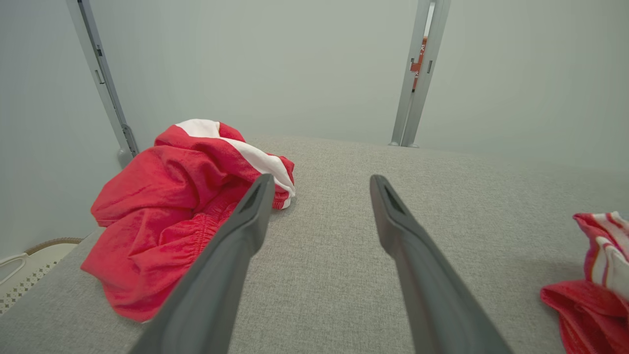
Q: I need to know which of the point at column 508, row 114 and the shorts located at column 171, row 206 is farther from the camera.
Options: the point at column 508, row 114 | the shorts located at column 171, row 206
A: the point at column 508, row 114
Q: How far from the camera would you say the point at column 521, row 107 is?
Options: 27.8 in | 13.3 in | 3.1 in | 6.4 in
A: 27.8 in
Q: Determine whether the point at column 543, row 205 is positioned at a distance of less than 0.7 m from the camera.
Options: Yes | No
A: Yes
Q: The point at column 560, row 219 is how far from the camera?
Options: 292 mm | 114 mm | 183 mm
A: 292 mm
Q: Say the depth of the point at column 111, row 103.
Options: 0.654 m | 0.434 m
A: 0.654 m
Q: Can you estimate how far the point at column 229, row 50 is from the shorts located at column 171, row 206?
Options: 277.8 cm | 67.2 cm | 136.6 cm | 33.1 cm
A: 67.2 cm
